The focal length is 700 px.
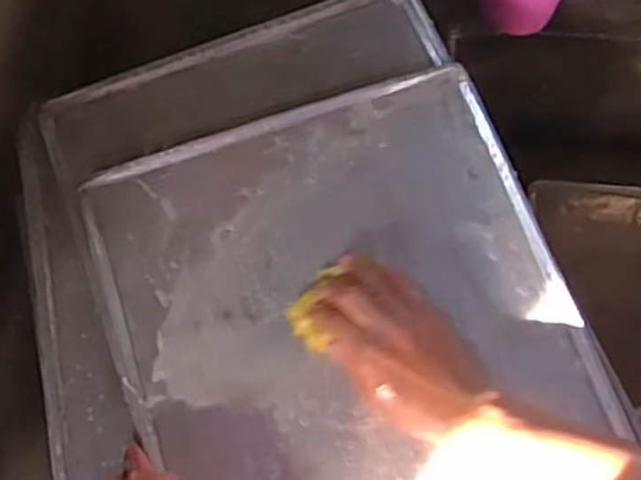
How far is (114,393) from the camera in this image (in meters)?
0.512

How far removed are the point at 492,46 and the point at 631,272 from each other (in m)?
0.331

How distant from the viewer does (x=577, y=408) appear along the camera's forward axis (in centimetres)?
48.5

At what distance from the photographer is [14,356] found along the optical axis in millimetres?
615

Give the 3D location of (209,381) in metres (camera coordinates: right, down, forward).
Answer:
(-0.080, 0.104, 0.504)

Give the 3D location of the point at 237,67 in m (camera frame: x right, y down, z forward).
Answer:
(-0.067, -0.137, 0.585)

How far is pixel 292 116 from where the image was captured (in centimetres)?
57.5

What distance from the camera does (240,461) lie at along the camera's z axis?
1.593 ft

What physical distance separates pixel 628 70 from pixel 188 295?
54.3cm

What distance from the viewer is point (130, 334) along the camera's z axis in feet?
1.696

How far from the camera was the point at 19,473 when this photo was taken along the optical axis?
0.583 m

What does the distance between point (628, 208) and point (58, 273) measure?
0.663 m

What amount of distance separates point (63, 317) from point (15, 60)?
0.245m

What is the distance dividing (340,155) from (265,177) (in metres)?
0.061

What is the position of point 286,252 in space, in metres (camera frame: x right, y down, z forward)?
(-0.026, 0.012, 0.540)

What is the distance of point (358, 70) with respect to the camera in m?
0.585

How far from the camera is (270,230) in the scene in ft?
1.795
